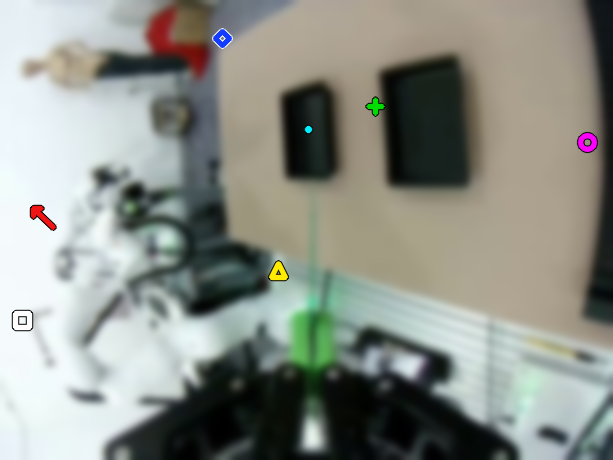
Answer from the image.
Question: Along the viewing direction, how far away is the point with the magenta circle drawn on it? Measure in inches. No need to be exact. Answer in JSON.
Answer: {"value_in": 12}

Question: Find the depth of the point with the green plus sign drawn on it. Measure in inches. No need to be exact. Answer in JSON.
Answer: {"value_in": 22}

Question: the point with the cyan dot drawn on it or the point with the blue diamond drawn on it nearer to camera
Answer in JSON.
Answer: {"value": "point with the cyan dot drawn on it"}

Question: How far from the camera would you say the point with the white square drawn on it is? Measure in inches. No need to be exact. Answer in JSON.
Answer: {"value_in": 99}

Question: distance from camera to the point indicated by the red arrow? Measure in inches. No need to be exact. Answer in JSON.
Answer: {"value_in": 98}

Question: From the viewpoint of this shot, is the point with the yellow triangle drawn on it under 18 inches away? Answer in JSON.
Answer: {"value": false}

